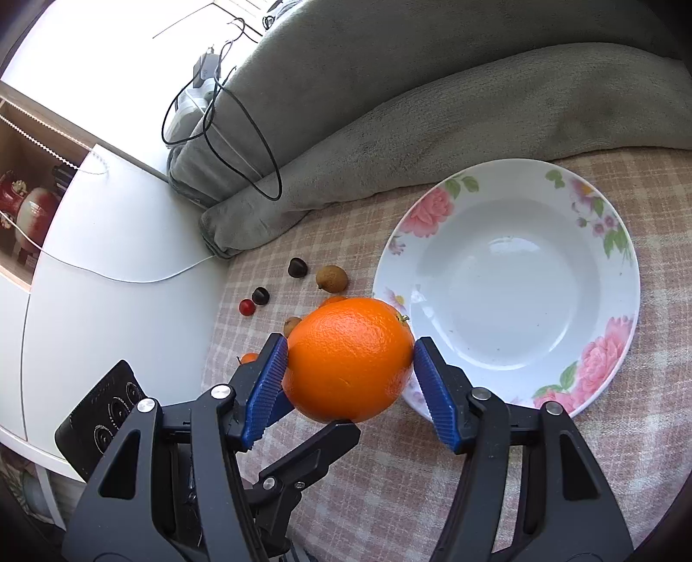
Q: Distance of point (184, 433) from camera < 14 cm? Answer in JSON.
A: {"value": true}
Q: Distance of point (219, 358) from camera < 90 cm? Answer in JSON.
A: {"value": true}
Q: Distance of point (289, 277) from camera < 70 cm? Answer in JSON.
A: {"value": true}
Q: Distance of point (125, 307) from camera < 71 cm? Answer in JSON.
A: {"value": true}
